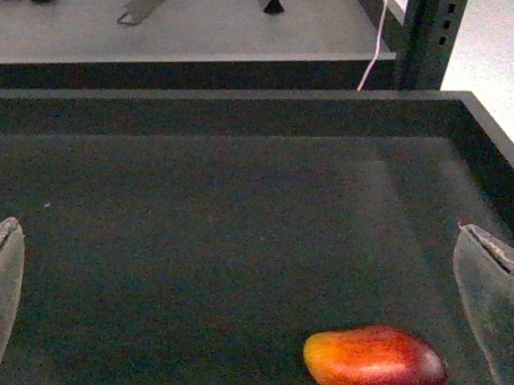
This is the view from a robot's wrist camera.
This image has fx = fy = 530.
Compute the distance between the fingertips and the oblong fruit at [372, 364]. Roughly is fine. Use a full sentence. The separation between the fingertips and the oblong fruit at [372, 364] measures 17 inches.
